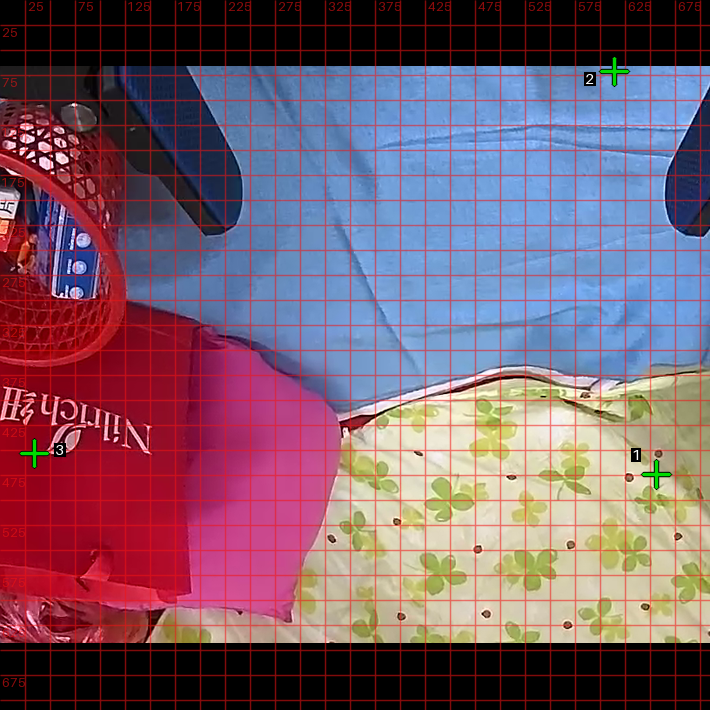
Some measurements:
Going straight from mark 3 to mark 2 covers 647 millimetres.
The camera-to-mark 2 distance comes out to 401 millimetres.
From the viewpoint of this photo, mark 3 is 440 millimetres away.
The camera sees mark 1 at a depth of 933 millimetres.
